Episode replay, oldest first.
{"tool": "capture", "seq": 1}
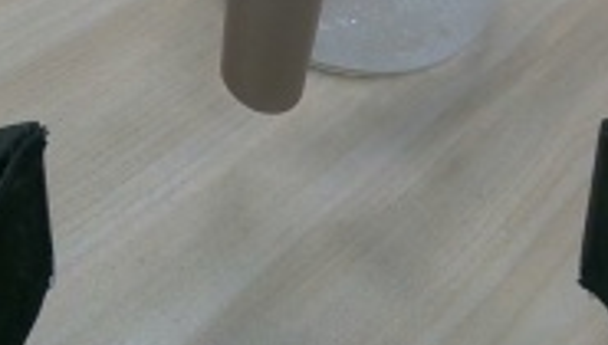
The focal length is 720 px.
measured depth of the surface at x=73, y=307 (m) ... 0.14
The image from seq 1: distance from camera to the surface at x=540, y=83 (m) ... 0.19
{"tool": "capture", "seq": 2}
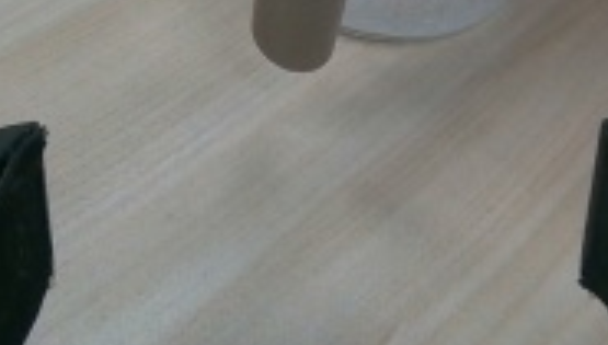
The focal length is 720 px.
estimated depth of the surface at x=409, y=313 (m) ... 0.14
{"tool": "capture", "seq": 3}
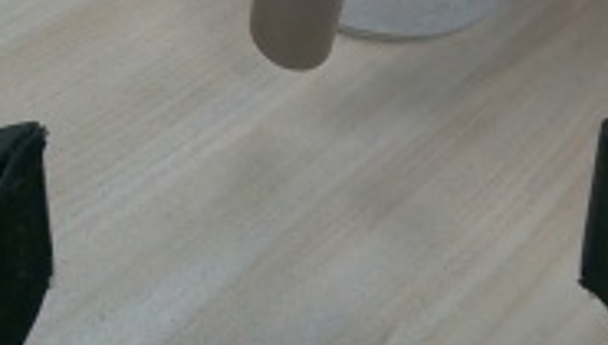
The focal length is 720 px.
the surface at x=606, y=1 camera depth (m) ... 0.20
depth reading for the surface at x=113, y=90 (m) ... 0.16
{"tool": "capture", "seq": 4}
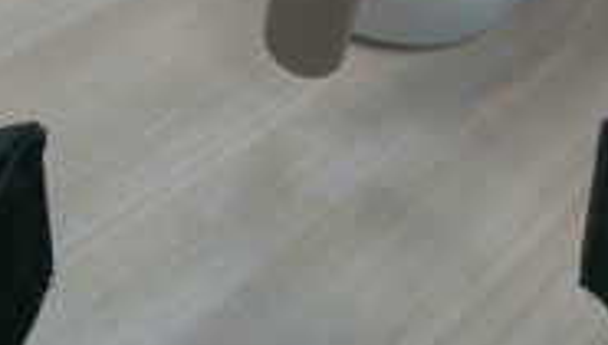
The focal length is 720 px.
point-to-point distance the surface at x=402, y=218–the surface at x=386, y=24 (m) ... 0.05
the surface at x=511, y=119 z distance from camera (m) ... 0.18
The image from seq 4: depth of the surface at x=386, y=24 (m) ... 0.18
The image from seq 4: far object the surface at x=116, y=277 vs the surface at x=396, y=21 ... surface at x=396, y=21
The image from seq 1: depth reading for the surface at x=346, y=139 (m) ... 0.17
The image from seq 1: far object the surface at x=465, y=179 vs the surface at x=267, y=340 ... surface at x=465, y=179
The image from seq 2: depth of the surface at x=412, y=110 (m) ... 0.17
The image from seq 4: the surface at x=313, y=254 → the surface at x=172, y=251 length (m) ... 0.03
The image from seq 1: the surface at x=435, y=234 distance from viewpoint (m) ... 0.16
